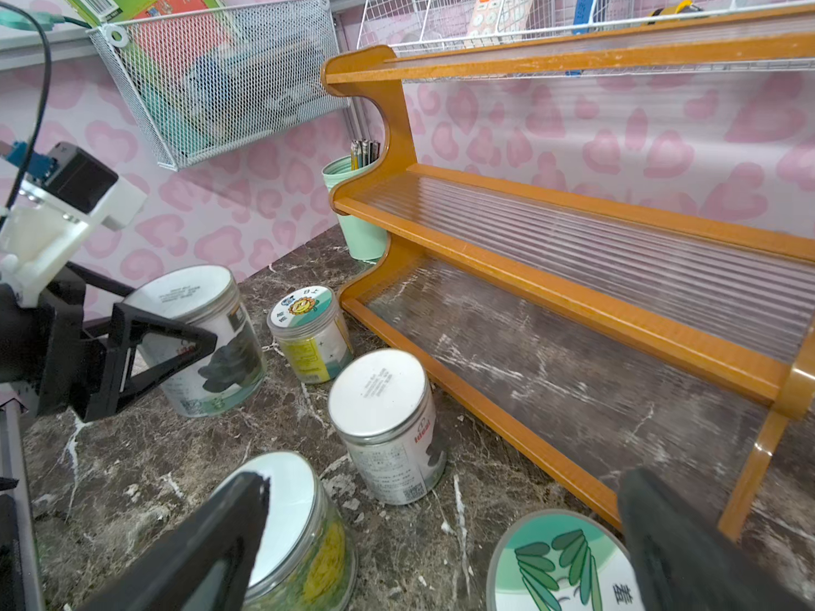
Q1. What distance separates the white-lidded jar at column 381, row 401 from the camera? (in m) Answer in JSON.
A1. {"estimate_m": 0.30}

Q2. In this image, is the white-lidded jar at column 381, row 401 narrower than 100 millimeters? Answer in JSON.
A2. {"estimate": true}

